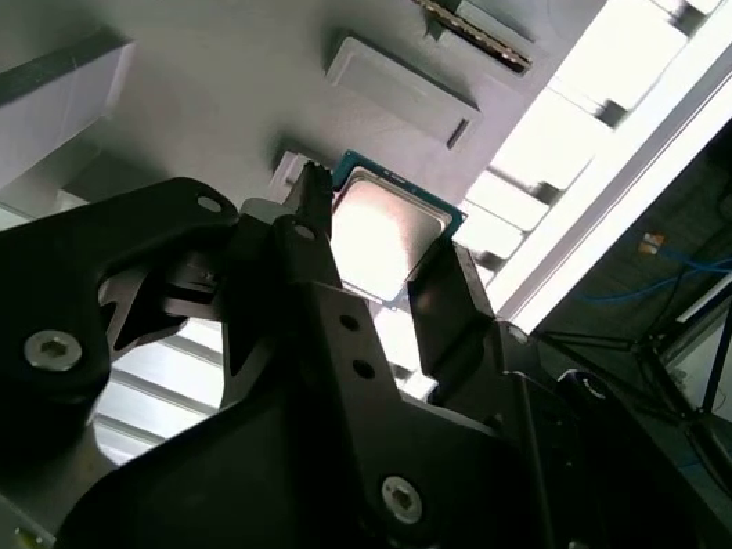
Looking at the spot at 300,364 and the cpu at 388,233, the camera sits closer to the spot at 300,364.
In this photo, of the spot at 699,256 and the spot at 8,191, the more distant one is the spot at 699,256.
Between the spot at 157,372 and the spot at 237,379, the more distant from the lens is the spot at 157,372.
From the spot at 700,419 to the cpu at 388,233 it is 108.7 cm.
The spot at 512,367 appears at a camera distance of 11.3 cm.
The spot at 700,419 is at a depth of 101.9 cm.
